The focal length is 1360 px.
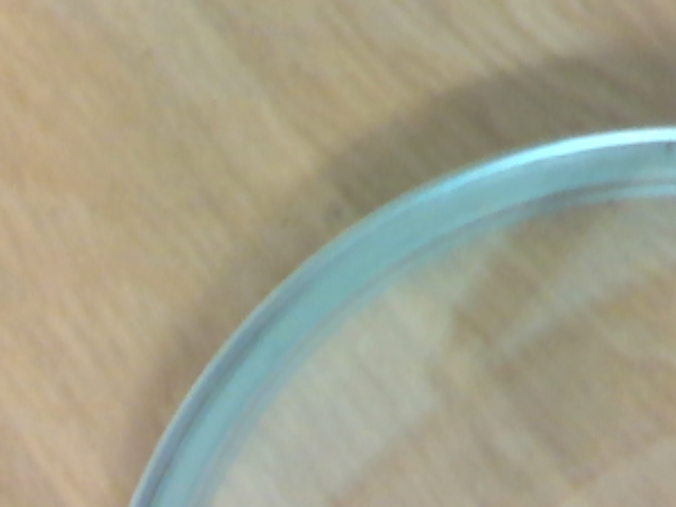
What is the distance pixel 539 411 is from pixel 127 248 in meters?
0.073

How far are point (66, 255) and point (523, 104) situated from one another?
8.1 centimetres

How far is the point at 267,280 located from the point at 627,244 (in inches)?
2.34

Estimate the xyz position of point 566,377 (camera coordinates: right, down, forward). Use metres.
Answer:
(0.037, 0.020, 0.220)

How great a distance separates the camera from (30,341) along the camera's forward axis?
8.99 inches

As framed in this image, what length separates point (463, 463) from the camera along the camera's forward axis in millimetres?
220

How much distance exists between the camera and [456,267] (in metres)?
0.226

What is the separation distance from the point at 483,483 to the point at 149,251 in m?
0.067

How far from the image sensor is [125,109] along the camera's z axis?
0.775 feet

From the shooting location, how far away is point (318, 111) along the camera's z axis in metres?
0.231

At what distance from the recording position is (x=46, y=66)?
0.789 ft

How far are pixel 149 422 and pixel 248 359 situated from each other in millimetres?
19

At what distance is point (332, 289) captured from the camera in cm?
22.4

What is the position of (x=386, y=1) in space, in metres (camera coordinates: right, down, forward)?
(0.008, -0.044, 0.234)

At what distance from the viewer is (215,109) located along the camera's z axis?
23.4cm

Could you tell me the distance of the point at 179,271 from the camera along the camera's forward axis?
228 millimetres

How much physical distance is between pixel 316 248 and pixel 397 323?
0.018 metres

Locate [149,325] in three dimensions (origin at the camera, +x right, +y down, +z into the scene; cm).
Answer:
(-3.1, 1.2, 22.6)
